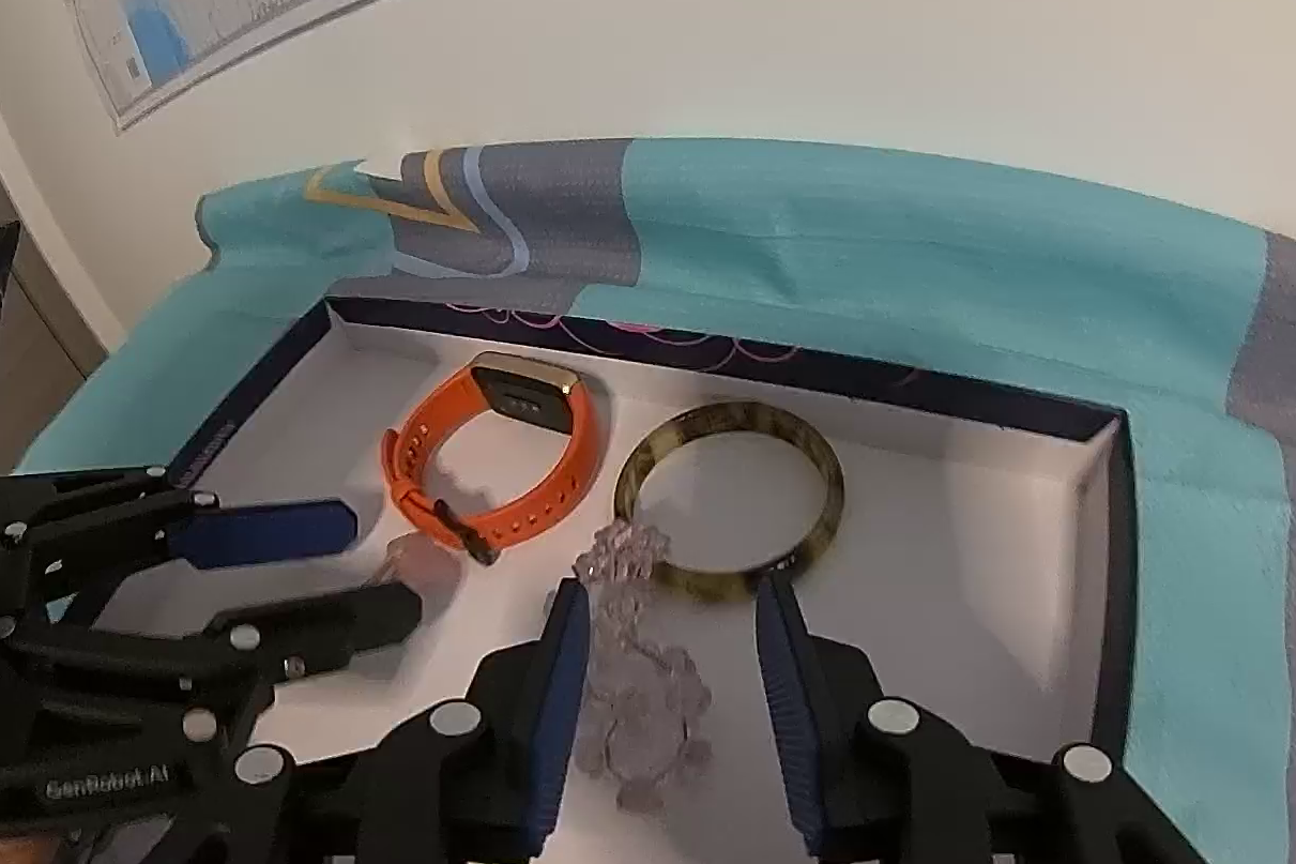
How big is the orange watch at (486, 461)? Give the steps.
True span: about 6.4 cm
Edge pixels: (408, 520), (585, 388)
Apparent span = sqrt((585 - 408)^2 + (520 - 388)^2) = 221 px
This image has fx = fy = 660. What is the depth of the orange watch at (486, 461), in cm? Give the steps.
Depth = focal length * true span / apparent span = 660 * 6.4 / 221 = 19.1 cm
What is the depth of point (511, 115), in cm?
28.2
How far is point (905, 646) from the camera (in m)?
0.142
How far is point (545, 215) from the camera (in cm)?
29.0
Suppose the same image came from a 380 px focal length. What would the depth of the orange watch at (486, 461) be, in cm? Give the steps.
Depth = focal length * true span / apparent span = 380 * 6.4 / 221 = 11.0 cm
